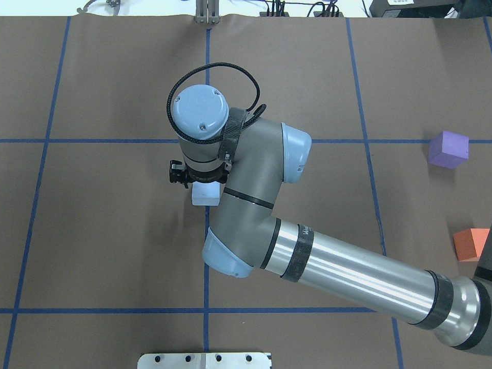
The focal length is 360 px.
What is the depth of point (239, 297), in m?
0.767
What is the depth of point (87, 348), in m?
0.730
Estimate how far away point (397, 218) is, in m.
0.832
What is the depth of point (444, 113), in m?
0.936
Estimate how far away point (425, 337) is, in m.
0.743
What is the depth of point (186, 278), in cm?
78.2
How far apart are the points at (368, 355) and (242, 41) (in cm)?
83.8
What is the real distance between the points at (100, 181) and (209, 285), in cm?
35.4
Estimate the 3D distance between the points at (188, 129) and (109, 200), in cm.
44.2
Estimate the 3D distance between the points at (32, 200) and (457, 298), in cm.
83.7
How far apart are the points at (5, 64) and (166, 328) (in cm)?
81.6
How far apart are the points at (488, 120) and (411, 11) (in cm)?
43.0
